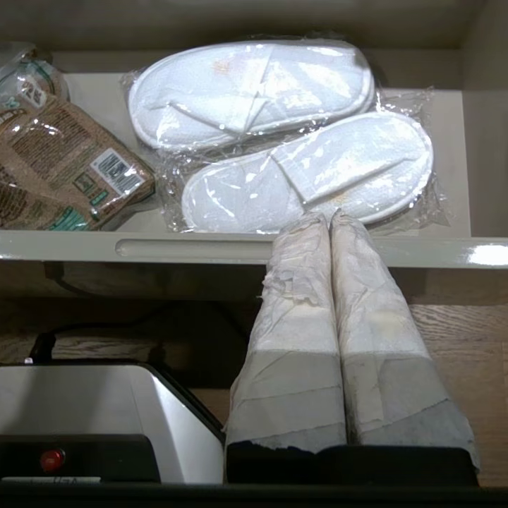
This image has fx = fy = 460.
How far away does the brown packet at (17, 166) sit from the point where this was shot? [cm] 48.9 centimeters
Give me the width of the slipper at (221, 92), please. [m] 0.108 meters
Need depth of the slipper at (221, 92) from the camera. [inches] 20.0 inches
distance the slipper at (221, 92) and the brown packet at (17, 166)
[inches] 9.2 inches
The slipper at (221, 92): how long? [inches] 11.0 inches
